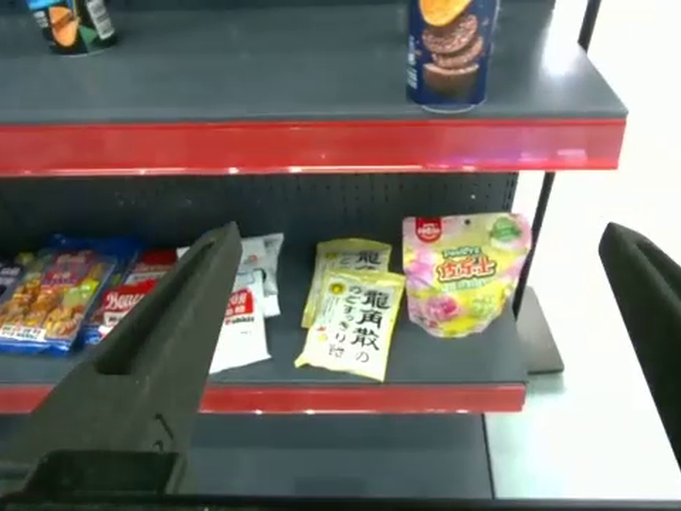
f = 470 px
Identify the one closer to the camera: the navy can near x=453, y=51 or the point at x=493, y=240.
(1) the navy can near x=453, y=51 (2) the point at x=493, y=240
1
Is the point at x=278, y=320 in front of the point at x=210, y=118, as seen from the camera?
(1) No (2) Yes
1
How far is the point at x=53, y=188 from where the picture was taken?
(1) 83.6 centimeters (2) 51.4 centimeters (3) 31.6 centimeters (4) 19.4 centimeters
1
